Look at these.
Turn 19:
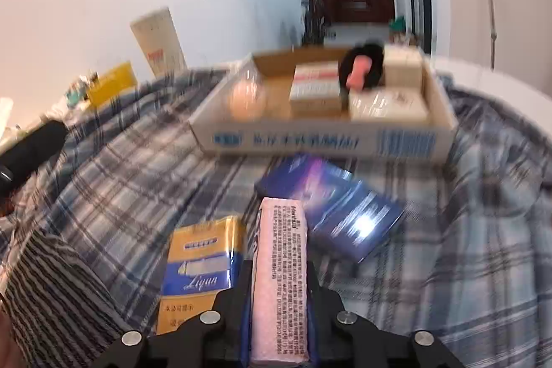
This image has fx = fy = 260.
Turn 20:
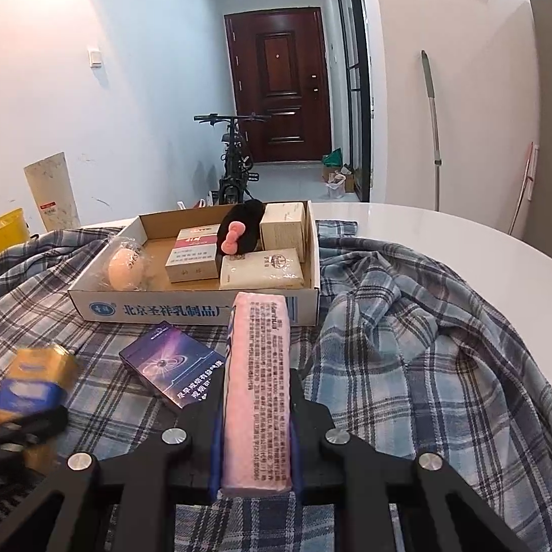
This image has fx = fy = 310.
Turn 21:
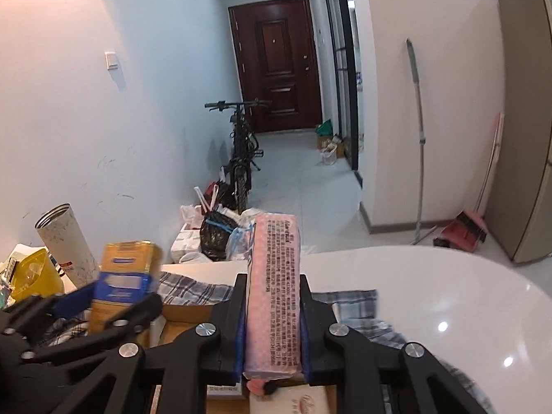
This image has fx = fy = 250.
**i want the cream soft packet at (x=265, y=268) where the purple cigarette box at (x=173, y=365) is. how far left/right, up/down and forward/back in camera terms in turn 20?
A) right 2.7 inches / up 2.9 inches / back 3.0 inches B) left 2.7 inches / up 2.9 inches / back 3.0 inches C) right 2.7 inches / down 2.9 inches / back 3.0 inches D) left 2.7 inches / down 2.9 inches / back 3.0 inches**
D)

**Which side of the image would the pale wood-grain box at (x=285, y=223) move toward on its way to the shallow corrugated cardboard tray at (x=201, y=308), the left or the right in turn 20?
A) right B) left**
B)

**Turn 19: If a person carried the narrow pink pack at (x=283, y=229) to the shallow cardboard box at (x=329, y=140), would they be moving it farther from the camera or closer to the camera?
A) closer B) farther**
B)

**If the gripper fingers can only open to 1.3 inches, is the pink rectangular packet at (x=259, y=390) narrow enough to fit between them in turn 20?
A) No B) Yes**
B)

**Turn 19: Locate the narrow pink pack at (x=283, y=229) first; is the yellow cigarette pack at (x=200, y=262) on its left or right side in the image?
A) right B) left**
B)

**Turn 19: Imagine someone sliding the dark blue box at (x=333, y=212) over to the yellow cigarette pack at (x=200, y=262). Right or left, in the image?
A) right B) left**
B)

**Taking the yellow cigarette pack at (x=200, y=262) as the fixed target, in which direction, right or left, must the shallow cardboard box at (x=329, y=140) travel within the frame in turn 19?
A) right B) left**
B)

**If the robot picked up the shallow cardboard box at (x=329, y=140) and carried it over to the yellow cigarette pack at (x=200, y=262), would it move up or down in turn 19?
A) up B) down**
B)

